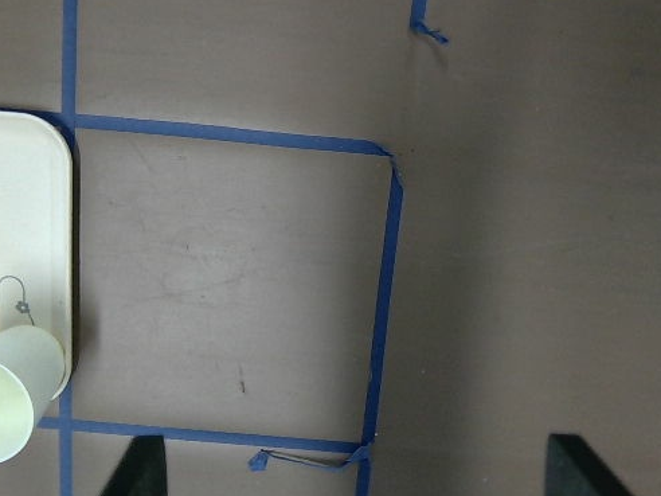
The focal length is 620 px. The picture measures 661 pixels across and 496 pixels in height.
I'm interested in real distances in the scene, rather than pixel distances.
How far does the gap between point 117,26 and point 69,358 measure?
0.25m

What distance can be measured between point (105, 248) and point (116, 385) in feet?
0.36

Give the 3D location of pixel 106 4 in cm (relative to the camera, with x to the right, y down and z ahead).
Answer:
(-15.6, -16.9, 42.1)

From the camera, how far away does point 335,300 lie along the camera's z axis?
0.48 metres

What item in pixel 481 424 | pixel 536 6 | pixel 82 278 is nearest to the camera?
pixel 536 6

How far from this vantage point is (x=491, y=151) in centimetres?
45.1

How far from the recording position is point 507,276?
1.556 ft

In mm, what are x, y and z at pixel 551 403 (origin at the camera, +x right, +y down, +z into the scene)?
(174, 123, 501)

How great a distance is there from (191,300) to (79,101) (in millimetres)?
167

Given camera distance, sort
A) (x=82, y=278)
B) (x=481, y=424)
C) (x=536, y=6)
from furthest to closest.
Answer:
(x=481, y=424), (x=82, y=278), (x=536, y=6)

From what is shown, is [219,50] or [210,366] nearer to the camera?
[219,50]

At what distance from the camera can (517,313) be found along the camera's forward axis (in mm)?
482

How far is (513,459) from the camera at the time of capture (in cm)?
51.2

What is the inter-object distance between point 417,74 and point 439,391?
9.62 inches

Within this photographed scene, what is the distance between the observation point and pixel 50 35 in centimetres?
42.6

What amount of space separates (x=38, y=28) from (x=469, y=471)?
469 millimetres

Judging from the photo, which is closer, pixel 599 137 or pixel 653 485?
pixel 599 137

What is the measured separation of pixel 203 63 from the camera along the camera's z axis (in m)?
0.43

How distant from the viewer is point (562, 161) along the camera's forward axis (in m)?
0.45

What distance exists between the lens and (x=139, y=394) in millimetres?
493

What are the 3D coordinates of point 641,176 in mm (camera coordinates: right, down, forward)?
(228, -52, 458)

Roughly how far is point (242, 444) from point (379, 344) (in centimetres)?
13.7
